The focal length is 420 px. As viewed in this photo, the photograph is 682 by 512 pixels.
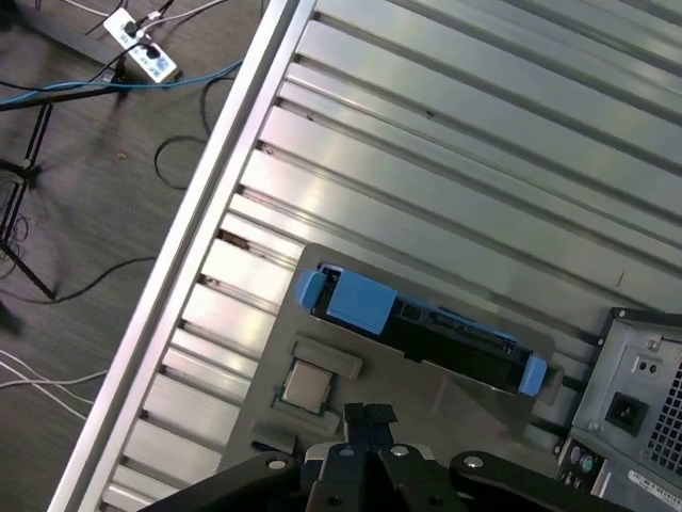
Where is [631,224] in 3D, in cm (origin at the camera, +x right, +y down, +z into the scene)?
(24.5, -3.0, 35.1)

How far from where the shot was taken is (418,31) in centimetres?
35.4

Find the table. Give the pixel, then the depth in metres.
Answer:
[447,128], 0.353 metres

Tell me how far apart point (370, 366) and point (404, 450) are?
0.221 metres

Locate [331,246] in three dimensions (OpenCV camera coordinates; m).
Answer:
(-0.005, -0.011, 0.347)

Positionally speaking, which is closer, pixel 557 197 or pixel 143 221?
pixel 557 197

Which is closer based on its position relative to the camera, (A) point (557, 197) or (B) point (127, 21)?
(A) point (557, 197)

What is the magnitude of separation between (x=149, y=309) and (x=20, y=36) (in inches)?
51.27

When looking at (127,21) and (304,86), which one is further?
(127,21)

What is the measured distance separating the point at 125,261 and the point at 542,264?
1138mm

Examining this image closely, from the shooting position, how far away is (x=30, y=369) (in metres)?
1.175

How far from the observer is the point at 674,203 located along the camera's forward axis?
0.351 m

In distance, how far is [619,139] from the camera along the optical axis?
1.156 feet

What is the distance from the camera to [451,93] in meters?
0.353

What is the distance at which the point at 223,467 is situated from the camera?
1.086 ft

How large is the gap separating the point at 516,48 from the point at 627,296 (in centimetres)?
22.7

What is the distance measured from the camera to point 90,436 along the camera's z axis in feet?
1.111

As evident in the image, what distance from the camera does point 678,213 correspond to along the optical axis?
0.351 metres
